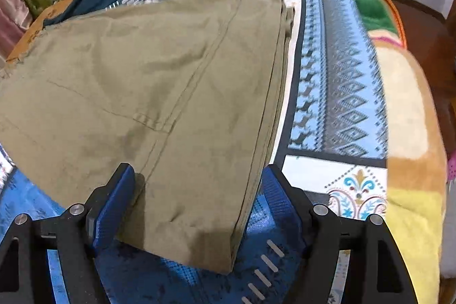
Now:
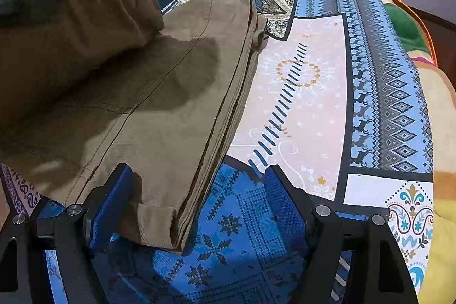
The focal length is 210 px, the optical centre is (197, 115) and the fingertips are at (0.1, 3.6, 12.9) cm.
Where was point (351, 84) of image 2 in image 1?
[299, 64]
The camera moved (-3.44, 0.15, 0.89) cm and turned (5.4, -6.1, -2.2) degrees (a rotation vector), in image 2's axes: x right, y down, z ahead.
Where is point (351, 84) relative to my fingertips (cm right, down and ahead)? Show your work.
Same point in image 1: (299, 64)
Lens distortion: too large to triangulate
Depth ≈ 17.0 cm
Right of the camera ≈ 15.7 cm
Down from the camera ≈ -3.1 cm
From the fingertips = (right, down, depth) - fingertips = (15.7, -3.1, 17.0) - (0.1, 3.6, 12.9) = (15.6, -6.7, 4.1) cm
Would the fingertips close on that exact spot? no
